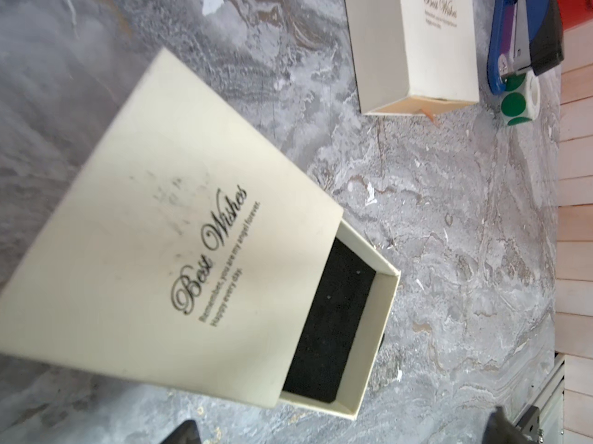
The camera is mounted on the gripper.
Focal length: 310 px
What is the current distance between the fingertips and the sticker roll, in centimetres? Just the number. 35.9
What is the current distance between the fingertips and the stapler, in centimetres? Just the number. 37.9
